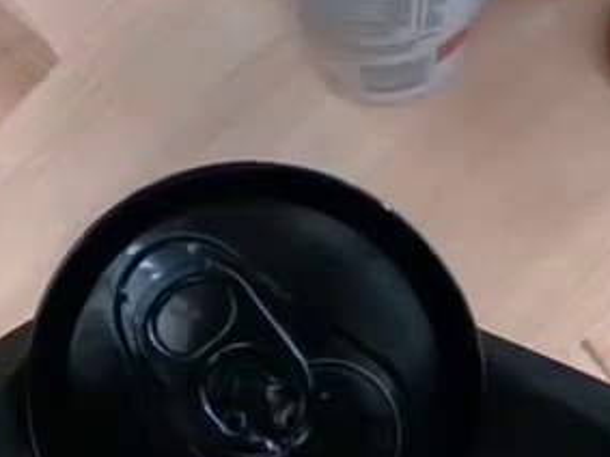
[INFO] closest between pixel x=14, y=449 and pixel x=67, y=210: pixel x=14, y=449
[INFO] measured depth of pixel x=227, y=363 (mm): 87
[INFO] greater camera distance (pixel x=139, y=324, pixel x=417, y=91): pixel x=417, y=91
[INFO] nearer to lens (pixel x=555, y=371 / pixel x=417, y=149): pixel x=555, y=371
